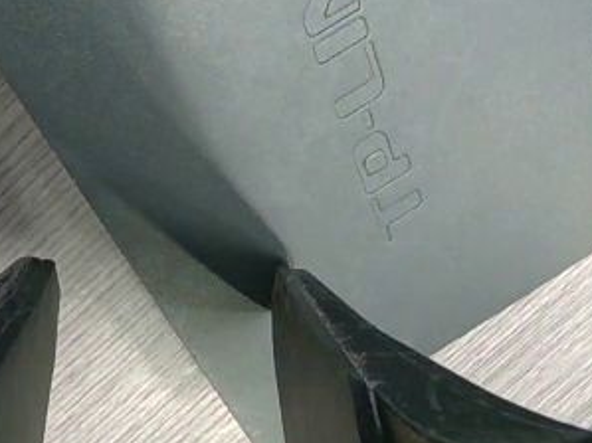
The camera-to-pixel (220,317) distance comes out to 6 in.
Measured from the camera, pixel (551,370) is 10 in away.
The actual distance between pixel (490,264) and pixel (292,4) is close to 3 in.
